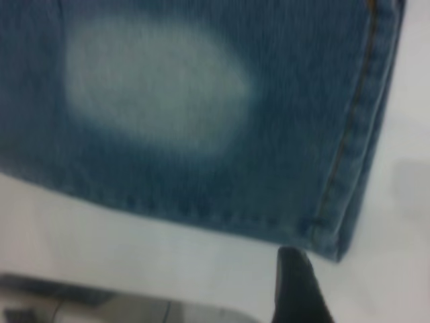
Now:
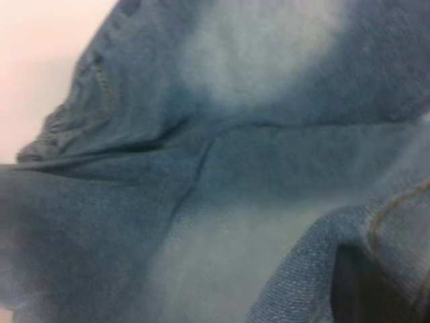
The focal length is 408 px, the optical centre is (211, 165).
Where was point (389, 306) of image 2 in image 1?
on the gripper
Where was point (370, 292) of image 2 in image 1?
on the gripper
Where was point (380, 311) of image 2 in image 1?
on the gripper
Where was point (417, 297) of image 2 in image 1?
on the gripper
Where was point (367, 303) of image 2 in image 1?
on the gripper
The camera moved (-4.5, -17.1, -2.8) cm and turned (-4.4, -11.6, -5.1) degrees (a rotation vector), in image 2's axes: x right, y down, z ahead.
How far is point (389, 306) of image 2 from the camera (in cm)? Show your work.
In image 1: it moves with the camera, so can't triangulate
Depth ≈ 9.2 cm
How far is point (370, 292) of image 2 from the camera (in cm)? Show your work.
In image 1: it moves with the camera, so can't triangulate
Depth ≈ 9.8 cm
